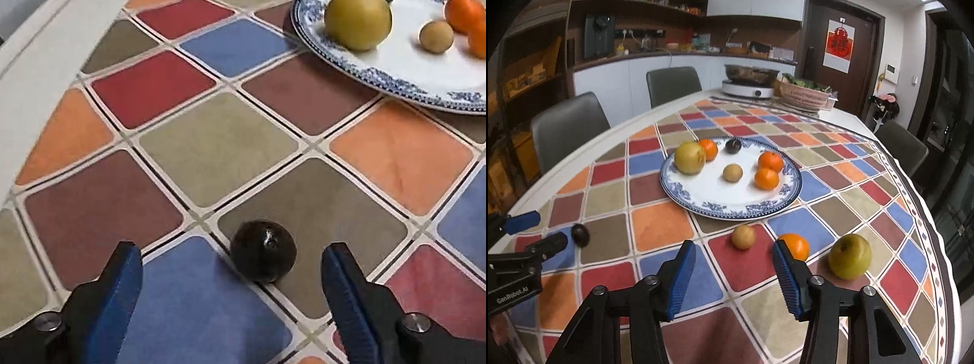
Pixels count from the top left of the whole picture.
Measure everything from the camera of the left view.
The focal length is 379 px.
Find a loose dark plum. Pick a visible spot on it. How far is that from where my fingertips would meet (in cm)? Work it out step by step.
Where the fingertips would meet: at (230, 252), depth ≈ 13.1 cm
Loose dark plum: at (264, 251), depth ≈ 14.5 cm
Forward = object depth - fingertip depth = 14.5 - 13.1 = 1.4 cm
Right of the fingertips ≈ 1.3 cm
Down from the fingertips ≈ 0.4 cm
Straight-line distance = √(forward² + right² + down²) = √(1.4² + 1.3² + 0.4²) = 2.0 cm
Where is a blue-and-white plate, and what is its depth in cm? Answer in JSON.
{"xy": [451, 97], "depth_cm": 21.4}
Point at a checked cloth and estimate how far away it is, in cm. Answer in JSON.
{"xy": [212, 135], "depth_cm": 21.8}
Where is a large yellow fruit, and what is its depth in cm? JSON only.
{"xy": [357, 17], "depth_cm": 23.9}
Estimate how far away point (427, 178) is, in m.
0.187
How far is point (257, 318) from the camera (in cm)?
14.5
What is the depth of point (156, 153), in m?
0.211
